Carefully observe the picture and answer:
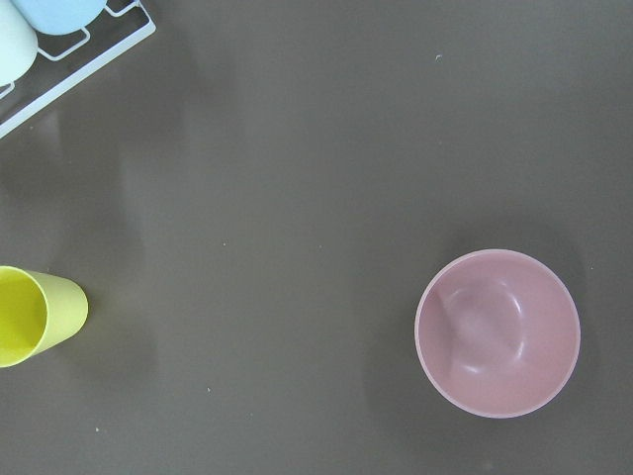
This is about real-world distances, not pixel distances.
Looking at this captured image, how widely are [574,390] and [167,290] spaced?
0.384 meters

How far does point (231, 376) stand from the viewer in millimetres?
418

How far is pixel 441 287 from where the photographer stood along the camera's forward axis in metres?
0.409

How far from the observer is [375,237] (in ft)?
1.404

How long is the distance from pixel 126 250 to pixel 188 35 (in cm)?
21.4

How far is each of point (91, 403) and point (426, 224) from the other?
1.142ft

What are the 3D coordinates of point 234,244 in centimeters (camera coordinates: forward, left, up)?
(42.7, 7.6, -0.4)

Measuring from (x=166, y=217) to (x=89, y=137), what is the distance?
0.107 metres

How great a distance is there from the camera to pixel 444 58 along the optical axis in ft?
1.439

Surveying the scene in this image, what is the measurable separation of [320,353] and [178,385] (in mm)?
132

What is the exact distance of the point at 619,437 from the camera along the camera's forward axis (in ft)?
1.364

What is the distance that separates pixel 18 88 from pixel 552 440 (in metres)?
0.596

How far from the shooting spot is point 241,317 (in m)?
0.422

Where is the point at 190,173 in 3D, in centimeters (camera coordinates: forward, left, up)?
(43.2, 11.9, 6.2)

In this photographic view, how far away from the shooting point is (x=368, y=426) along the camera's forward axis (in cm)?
41.6

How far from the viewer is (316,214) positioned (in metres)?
0.429

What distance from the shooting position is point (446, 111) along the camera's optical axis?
0.435 m

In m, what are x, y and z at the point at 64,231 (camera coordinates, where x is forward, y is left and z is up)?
(0.428, 0.235, 0.009)
